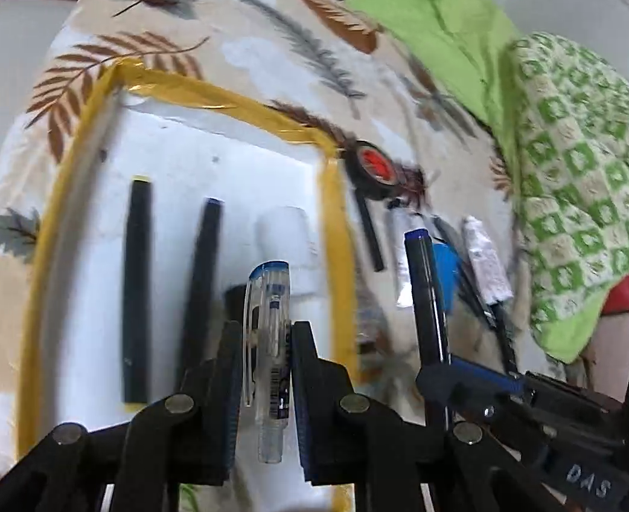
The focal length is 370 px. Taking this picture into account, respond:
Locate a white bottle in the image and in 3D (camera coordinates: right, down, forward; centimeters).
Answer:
(284,231), at (-2.0, -1.7, 24.9)

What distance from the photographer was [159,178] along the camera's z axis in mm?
238

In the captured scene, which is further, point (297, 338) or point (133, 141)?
point (133, 141)

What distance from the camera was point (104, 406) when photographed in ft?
0.554

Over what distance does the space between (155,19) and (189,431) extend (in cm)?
39.0

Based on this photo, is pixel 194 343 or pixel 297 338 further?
pixel 194 343

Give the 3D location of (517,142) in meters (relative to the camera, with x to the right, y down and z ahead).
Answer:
(0.303, -0.159, 0.471)

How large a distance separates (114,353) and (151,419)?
0.138 m

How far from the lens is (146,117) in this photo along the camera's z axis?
0.246 metres

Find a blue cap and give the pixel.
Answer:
(268, 345)

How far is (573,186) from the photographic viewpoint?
1.309 ft

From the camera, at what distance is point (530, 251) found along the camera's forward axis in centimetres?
44.6

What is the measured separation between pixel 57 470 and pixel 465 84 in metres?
0.622

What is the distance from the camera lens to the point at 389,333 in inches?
11.89

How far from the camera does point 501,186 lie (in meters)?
0.486

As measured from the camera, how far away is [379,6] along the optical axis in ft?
1.668

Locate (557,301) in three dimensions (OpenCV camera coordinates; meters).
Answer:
(0.311, 0.061, 0.398)

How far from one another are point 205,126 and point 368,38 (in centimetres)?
32.6

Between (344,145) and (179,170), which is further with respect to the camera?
(344,145)
